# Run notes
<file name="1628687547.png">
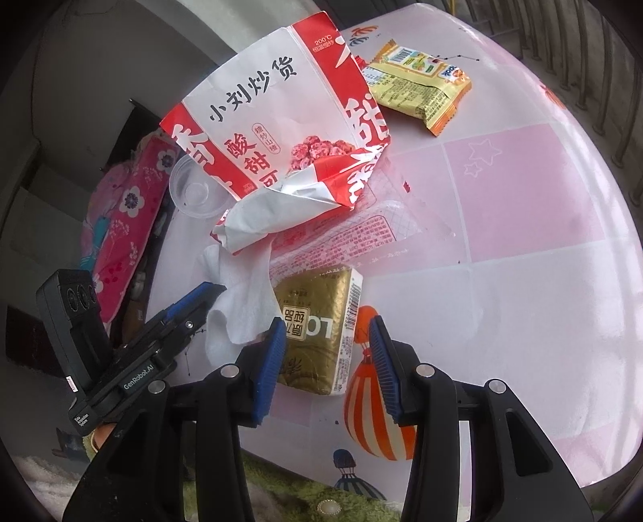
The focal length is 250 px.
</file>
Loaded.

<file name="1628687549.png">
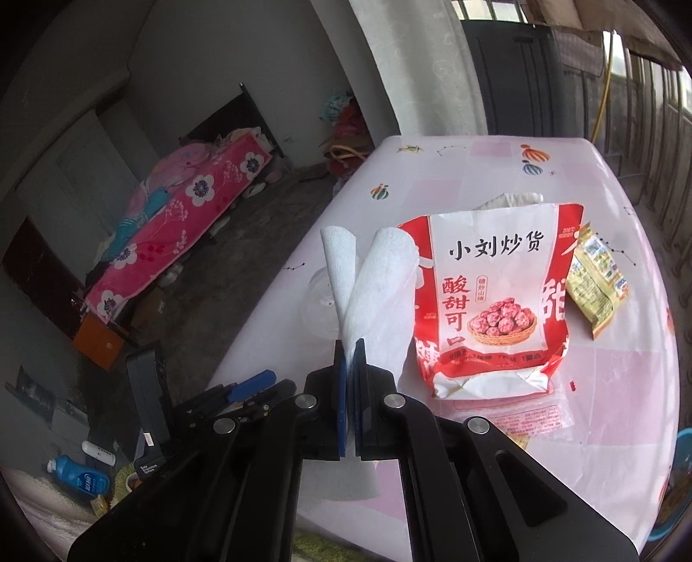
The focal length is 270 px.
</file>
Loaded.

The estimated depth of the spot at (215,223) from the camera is 1914 millimetres.
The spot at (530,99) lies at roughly 572 millimetres from the camera.
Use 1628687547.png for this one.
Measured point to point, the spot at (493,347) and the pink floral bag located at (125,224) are 2159 millimetres apart.
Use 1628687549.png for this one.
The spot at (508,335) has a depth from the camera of 194 millimetres.
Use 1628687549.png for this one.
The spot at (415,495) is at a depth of 45 millimetres.
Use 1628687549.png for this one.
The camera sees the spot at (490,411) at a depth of 173 millimetres.
